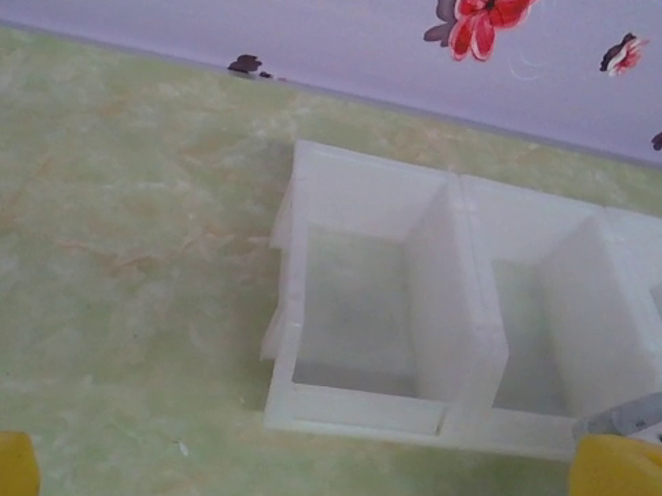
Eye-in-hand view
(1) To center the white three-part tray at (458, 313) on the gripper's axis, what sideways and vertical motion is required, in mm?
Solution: Right 95 mm, down 119 mm
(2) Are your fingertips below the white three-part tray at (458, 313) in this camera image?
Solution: Yes
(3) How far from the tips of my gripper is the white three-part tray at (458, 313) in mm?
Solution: Around 257 mm
